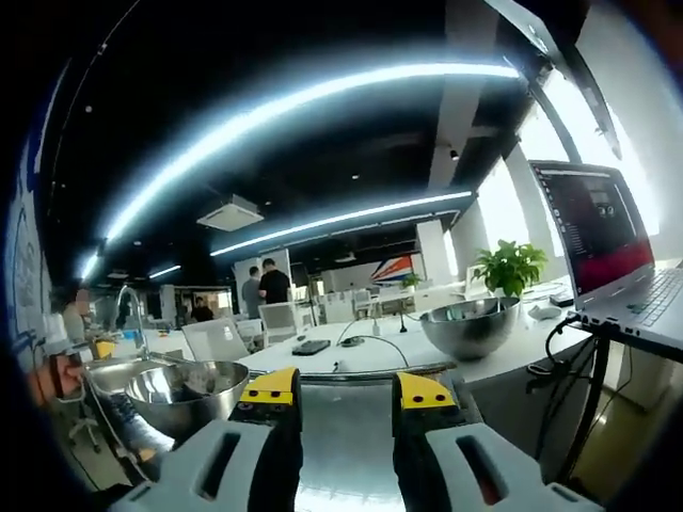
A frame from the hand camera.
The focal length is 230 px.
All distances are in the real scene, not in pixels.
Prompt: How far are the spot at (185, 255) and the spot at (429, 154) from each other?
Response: About 604.3 cm, straight-line.

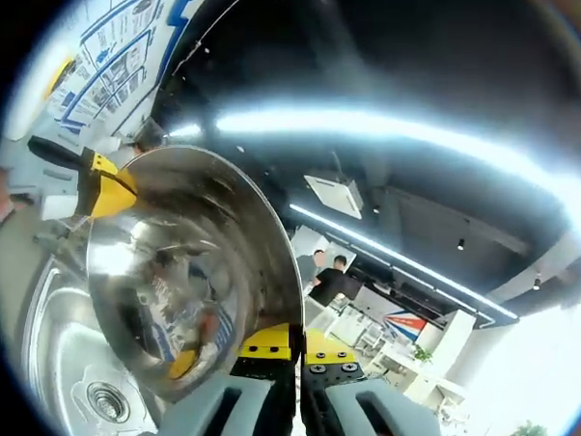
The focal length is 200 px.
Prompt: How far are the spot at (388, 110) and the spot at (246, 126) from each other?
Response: About 273.4 cm, straight-line.

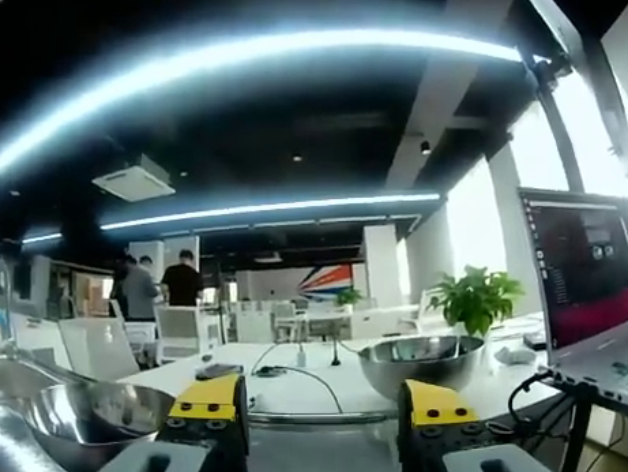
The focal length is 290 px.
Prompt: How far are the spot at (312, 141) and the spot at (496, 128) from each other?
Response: About 241.7 cm, straight-line.

